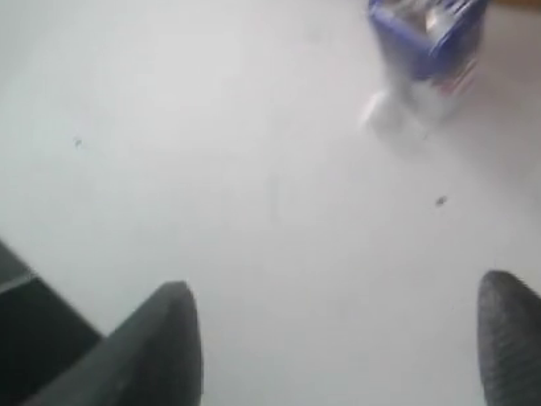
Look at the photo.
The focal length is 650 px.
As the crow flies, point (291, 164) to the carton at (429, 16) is one hundred thirty-five millimetres.
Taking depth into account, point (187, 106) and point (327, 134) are ninety-three millimetres apart.
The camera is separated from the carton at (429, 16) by two hundred ninety-nine millimetres.
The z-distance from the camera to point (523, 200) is three hundred sixty-seven millimetres.
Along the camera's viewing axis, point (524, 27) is three hundred ninety-one millimetres out.
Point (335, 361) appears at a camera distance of three hundred seventy millimetres.
